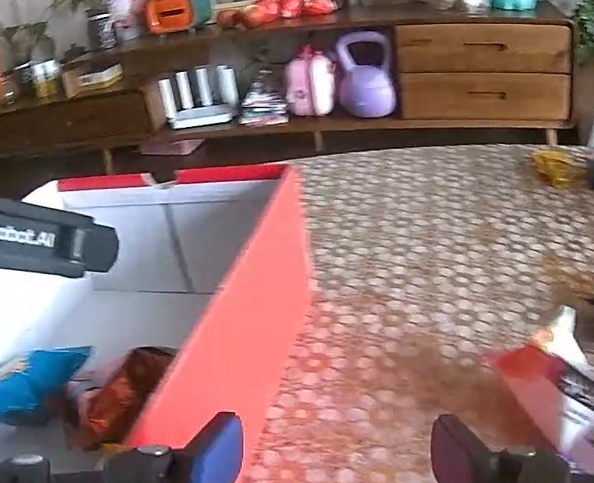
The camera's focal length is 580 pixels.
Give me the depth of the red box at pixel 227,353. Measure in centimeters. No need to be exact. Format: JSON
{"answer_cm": 25}

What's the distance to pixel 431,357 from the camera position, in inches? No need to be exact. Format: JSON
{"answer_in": 13}

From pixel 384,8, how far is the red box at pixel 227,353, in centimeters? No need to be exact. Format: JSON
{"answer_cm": 159}

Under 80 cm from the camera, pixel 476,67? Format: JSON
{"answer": false}

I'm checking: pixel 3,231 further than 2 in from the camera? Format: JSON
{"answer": true}

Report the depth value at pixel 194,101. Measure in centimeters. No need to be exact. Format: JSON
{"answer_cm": 191}

